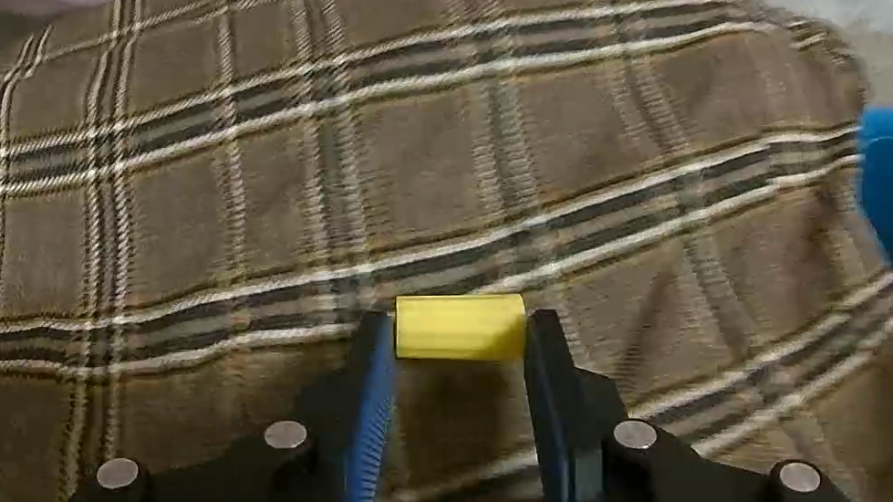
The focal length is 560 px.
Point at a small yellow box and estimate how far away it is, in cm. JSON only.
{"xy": [456, 326], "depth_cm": 12.2}
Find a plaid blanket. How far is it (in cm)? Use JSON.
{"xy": [267, 165], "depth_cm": 15.5}
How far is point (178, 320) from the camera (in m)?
0.132
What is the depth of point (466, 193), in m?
0.157
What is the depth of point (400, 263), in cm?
14.6
